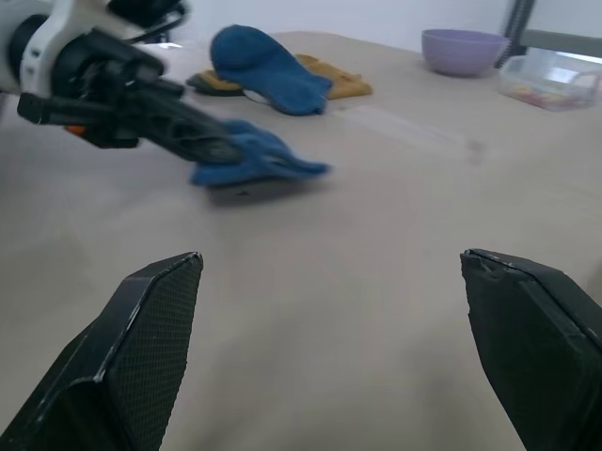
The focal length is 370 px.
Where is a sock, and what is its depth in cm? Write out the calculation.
Position in the image: (247, 58)
Opposite edges: (214, 39), (325, 102)
Size in pixels = √((325 - 214)² + (102 - 39)²) = 128 px
True size ≈ 14.4 cm
Depth = focal length × true size / size in pixels = 370 × 14.4 / 128 = 41.6 cm
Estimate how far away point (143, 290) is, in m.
0.070
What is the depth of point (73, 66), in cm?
20.0
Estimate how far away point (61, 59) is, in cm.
20.1
